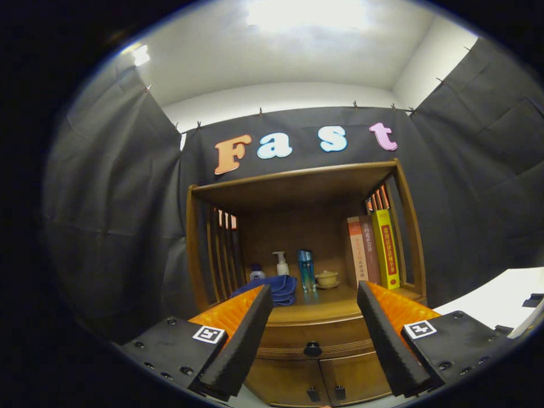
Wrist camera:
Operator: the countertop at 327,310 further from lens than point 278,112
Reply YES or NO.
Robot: NO
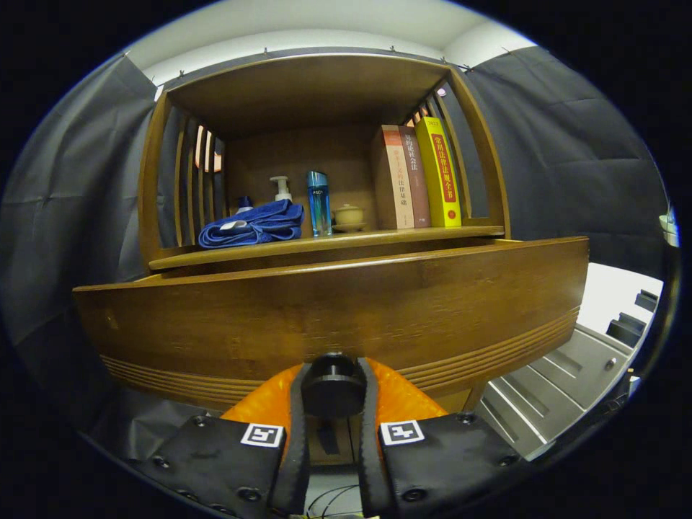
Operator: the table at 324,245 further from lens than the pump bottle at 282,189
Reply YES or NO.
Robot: NO
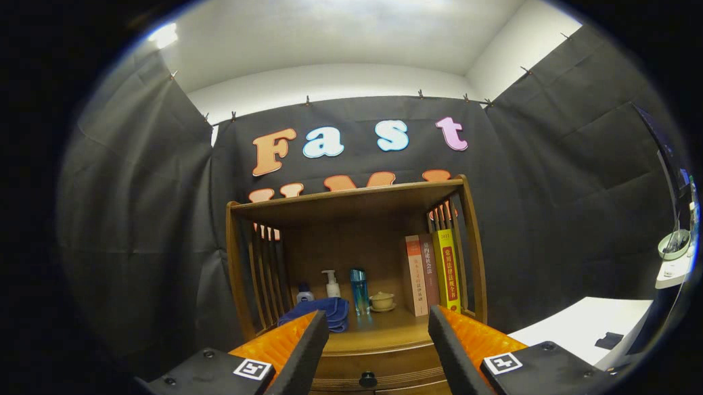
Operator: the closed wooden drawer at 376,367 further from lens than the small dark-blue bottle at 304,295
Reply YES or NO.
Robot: NO
